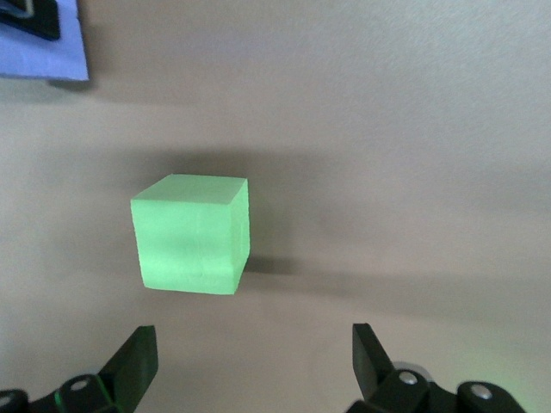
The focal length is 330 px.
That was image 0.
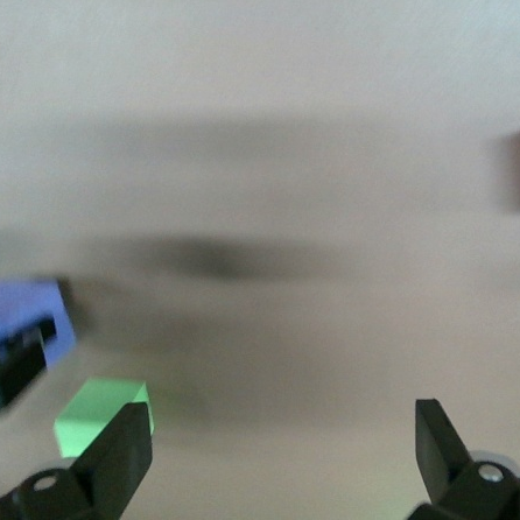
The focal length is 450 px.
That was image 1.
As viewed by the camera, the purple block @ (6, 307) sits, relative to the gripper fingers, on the left.
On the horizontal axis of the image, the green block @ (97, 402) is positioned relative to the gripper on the left.
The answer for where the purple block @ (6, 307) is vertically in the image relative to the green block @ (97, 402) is up.
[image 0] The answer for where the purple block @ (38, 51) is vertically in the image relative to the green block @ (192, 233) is up.
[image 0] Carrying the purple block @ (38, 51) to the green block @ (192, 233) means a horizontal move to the right in the frame.
